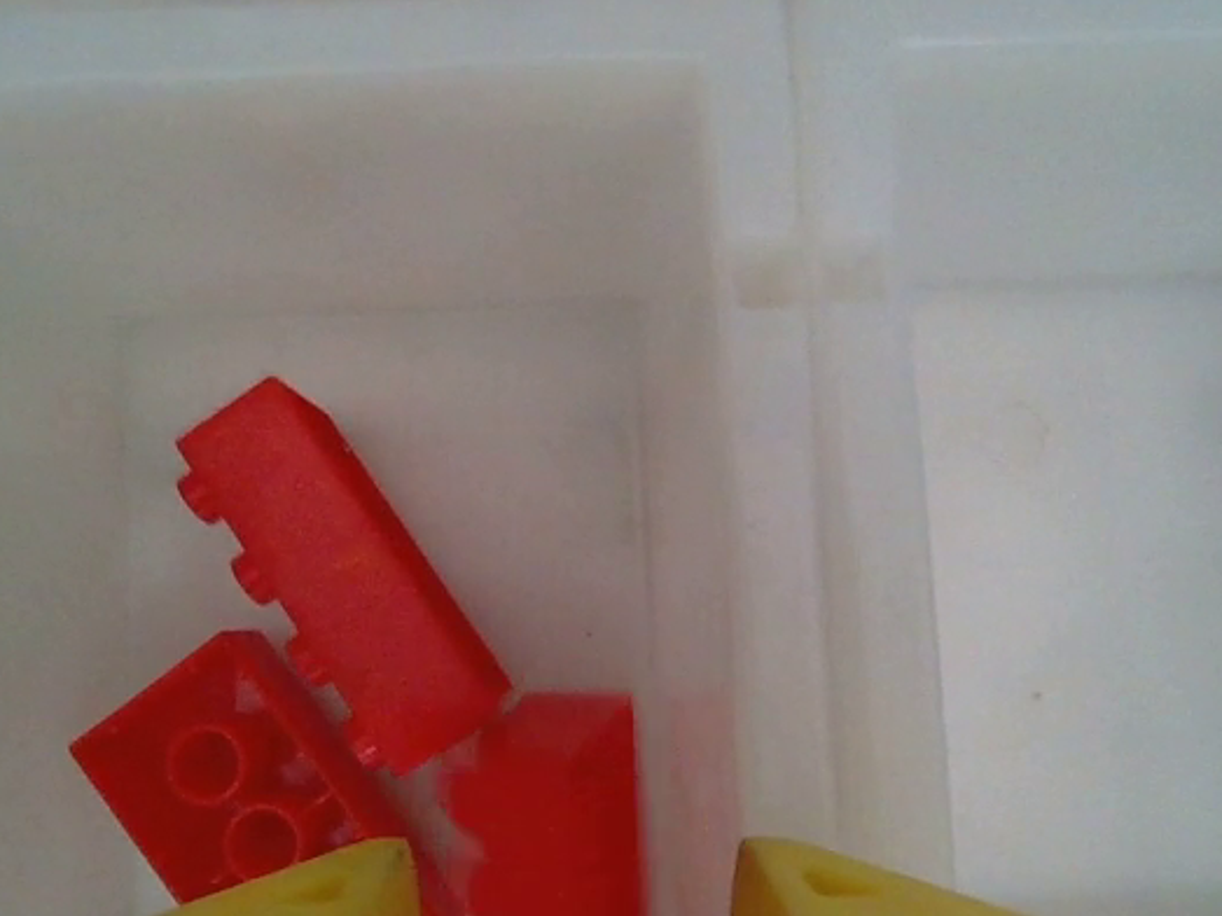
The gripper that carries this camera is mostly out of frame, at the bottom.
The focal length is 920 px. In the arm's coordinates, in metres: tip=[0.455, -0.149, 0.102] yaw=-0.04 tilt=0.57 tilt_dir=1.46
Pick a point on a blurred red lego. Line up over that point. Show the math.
Blurred red lego: pixel (559, 886)
Where the gripper would land: (559, 807)
Gap right in the image ~ -0.001 m
Gap up in the image ~ -0.012 m
Image right, in the arm's axes = (cos(yaw), sin(yaw)) = (cos(-0.04), sin(-0.04)) = (0.999, -0.040)
Image up, in the arm's axes = (-sin(yaw), cos(yaw)) = (0.040, 0.999)
Move = gap right * image right + gap up * image up = -0.001 * (0.999, -0.040) + (-0.012) * (0.040, 0.999) = (-0.001, -0.012) m
Goal = tip + move = (0.455, -0.149) + (-0.001, -0.012) = (0.454, -0.161) m
Distance to move = sqrt((-0.001)**2 + (-0.012)**2) = 0.012 m
Lined up before the move (within 0.02 m)? 0.012 < 0.02, so yes
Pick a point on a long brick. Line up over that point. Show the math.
Long brick: pixel (337, 571)
Where the gripper would land: (559, 807)
Gap right in the image ~ -0.033 m
Gap up in the image ~ 0.036 m
Image right, in the arm's axes = (cos(yaw), sin(yaw)) = (cos(-0.04), sin(-0.04)) = (0.999, -0.040)
Image up, in the arm's axes = (-sin(yaw), cos(yaw)) = (0.040, 0.999)
Move = gap right * image right + gap up * image up = -0.033 * (0.999, -0.040) + 0.036 * (0.040, 0.999) = (-0.032, 0.037) m
Goal = tip + move = (0.455, -0.149) + (-0.032, 0.037) = (0.423, -0.112) m
Distance to move = sqrt((-0.032)**2 + 0.037**2) = 0.049 m
Lined up before the move (within 0.02 m)? 0.049 >= 0.02, so no
